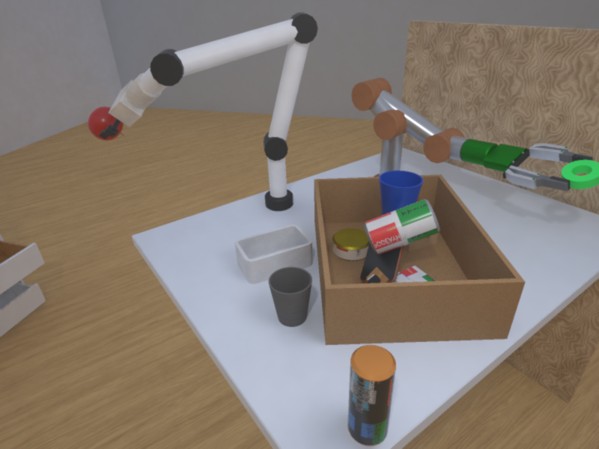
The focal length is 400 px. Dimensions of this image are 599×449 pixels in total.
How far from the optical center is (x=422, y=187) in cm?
95.4

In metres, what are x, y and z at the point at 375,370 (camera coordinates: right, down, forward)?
(0.087, 0.166, 0.459)

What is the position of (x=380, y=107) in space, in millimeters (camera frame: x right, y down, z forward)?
(210, -303, 1042)

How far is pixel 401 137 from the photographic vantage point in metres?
1.06

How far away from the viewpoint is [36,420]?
125.0 centimetres

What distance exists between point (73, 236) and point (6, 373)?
36.37 inches

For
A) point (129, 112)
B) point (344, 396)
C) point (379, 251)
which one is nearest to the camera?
point (344, 396)

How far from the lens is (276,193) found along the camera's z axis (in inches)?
41.56

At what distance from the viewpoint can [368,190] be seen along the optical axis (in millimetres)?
956

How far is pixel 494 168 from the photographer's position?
89.9cm

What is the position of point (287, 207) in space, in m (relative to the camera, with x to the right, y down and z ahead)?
(-0.031, -0.045, 1.069)

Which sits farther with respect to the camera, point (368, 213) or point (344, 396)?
point (368, 213)

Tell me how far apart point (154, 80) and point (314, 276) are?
49.8 centimetres

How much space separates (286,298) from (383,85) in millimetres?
673

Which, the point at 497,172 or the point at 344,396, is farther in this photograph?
the point at 497,172

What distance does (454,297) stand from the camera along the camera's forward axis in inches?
24.30

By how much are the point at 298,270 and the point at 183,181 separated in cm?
224.7

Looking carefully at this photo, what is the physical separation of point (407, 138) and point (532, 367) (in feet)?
2.82

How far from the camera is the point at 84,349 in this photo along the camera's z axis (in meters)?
1.50

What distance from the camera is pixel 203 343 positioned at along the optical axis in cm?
70.3

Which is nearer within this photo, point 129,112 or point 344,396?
point 344,396

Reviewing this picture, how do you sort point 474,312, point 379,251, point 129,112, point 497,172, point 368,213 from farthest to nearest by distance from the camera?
1. point 497,172
2. point 368,213
3. point 129,112
4. point 379,251
5. point 474,312

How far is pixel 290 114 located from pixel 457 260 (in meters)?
0.50
